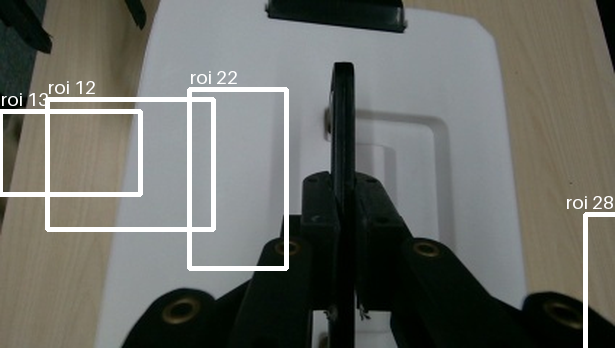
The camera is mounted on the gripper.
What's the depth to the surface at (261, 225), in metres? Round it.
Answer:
0.11m.
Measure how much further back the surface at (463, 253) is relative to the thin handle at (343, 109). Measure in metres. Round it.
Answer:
0.03m.
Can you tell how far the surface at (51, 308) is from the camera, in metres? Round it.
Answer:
0.24m.
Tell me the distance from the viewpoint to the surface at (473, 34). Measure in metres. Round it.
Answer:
0.16m.
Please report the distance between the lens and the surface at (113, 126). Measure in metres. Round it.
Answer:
0.28m.
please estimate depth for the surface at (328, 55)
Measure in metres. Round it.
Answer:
0.14m.
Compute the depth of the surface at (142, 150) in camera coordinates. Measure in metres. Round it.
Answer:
0.11m.
